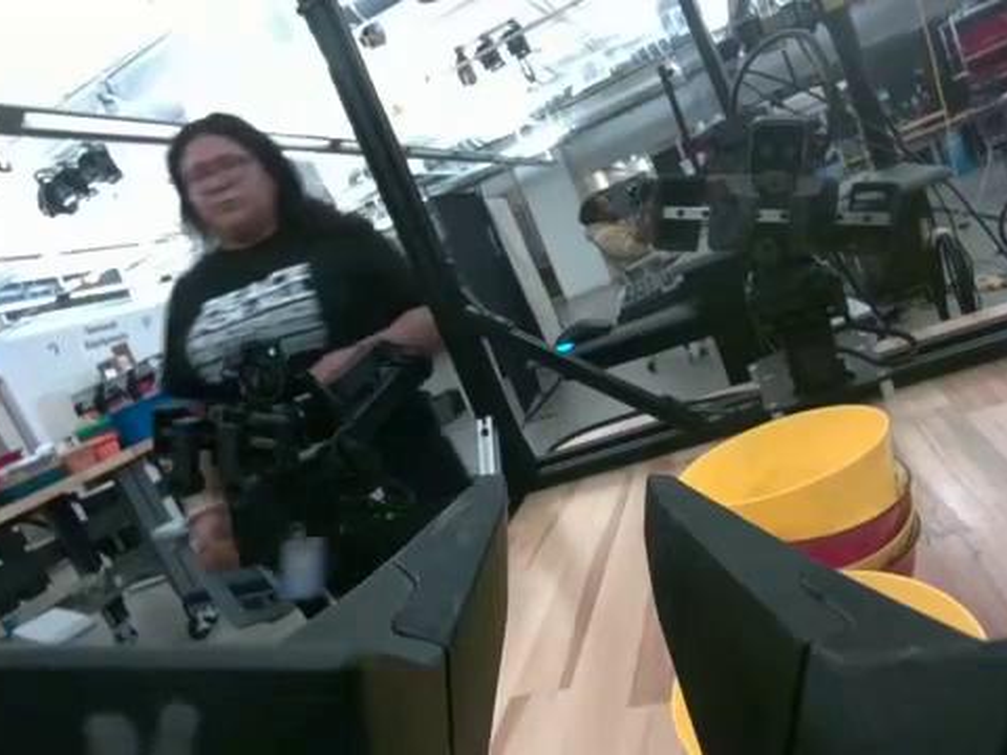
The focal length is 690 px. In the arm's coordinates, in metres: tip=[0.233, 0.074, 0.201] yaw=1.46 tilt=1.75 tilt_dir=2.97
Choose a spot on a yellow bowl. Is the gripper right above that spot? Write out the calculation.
Yellow bowl: pixel (817, 447)
Where the gripper would land: below the picture
Offset right in the picture ≈ 0.140 m
Offset up in the picture ≈ 0.297 m
Picture right, in the arm's axes = (cos(yaw), sin(yaw)) = (cos(1.46), sin(1.46)) = (0.111, 0.994)
Picture up, in the arm's axes = (-sin(yaw), cos(yaw)) = (-0.994, 0.111)
Move = offset right * picture right + offset up * picture up = 0.140 * (0.111, 0.994) + 0.297 * (-0.994, 0.111) = (-0.280, 0.172) m
Goal = tip + move = (0.233, 0.074) + (-0.280, 0.172) = (-0.047, 0.246) m
Length of the move = sqrt((-0.280)^2 + 0.172^2) = 0.329 m
Lined up (within 0.02 m)? 0.329 >= 0.02, so no
